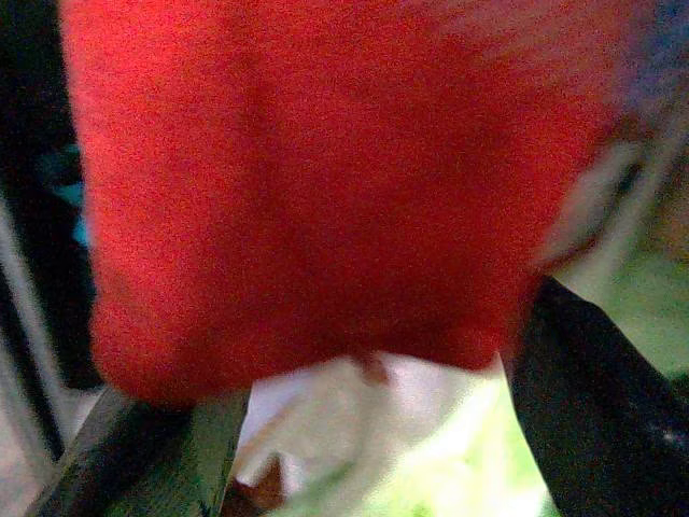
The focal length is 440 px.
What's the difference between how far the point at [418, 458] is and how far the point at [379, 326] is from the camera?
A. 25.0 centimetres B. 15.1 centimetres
B
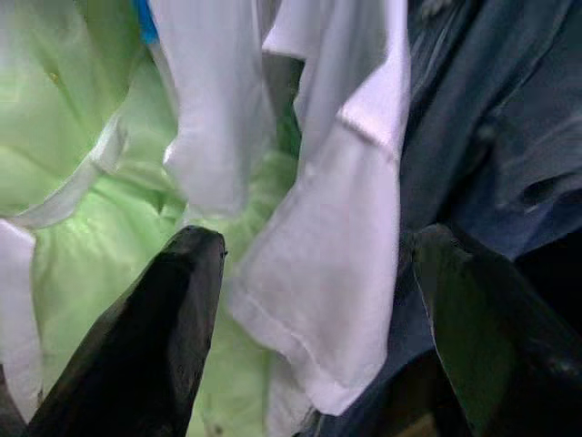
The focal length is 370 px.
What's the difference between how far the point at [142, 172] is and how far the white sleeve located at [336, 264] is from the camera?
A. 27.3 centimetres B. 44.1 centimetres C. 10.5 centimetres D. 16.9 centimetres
C
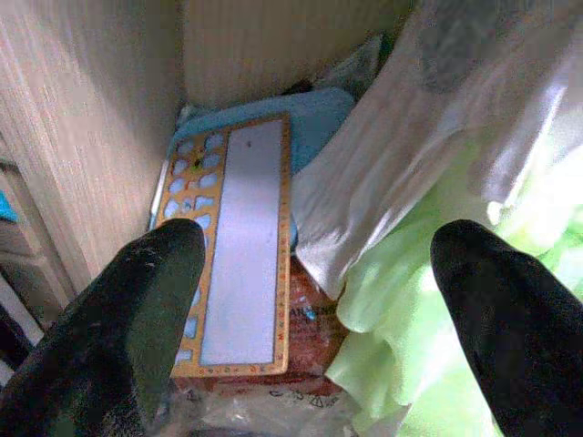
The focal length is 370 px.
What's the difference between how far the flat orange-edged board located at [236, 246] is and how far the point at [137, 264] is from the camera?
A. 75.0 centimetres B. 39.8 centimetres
B
